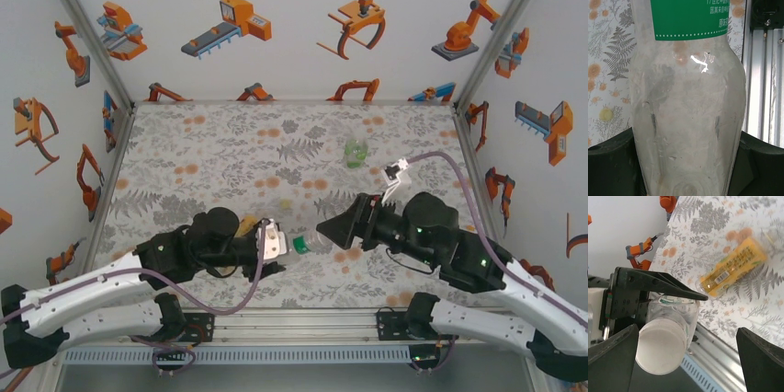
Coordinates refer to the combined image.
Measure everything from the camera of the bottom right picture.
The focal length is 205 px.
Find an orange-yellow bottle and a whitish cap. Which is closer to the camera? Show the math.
Orange-yellow bottle: pixel (732, 268), depth ≈ 45.2 cm
Whitish cap: pixel (658, 349), depth ≈ 15.5 cm
Depths: 15.5 < 45.2
Closer: whitish cap
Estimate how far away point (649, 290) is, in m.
0.245
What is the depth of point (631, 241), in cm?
78.8
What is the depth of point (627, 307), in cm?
25.4
